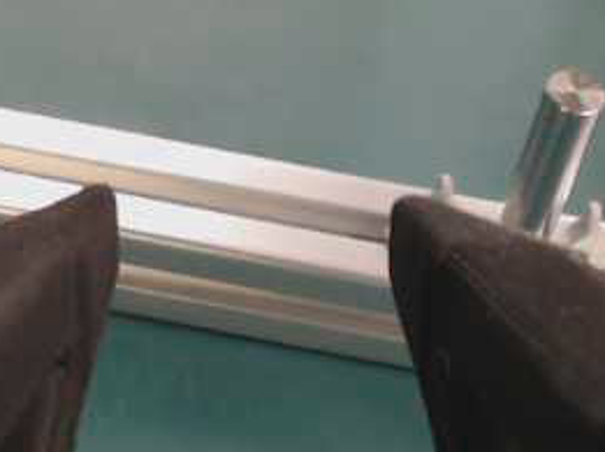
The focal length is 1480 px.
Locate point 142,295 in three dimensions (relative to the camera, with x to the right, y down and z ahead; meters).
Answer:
(-0.036, 0.016, 0.335)

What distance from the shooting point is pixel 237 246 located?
32.4cm

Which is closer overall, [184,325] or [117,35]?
[184,325]

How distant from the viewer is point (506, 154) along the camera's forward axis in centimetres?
38.8

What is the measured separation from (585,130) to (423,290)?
17.1 cm

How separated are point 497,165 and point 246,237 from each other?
0.088 meters

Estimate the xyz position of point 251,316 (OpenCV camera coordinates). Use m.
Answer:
(-0.012, 0.021, 0.336)

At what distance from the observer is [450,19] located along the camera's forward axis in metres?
0.418

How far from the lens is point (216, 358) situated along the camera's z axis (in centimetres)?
33.8

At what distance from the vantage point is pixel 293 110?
388mm

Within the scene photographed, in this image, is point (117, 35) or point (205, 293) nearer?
point (205, 293)

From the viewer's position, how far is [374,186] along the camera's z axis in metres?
0.341

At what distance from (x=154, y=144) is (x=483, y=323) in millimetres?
237

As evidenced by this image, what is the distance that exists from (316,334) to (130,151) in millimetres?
60

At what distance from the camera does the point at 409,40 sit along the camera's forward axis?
0.410 m

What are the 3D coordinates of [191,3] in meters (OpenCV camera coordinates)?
(-0.031, -0.062, 0.409)

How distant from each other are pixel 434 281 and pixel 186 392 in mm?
203

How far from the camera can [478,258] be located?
0.123 metres

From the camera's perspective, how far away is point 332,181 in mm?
340

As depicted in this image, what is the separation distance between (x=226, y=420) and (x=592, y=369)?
24.0 cm

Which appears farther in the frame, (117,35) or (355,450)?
(117,35)
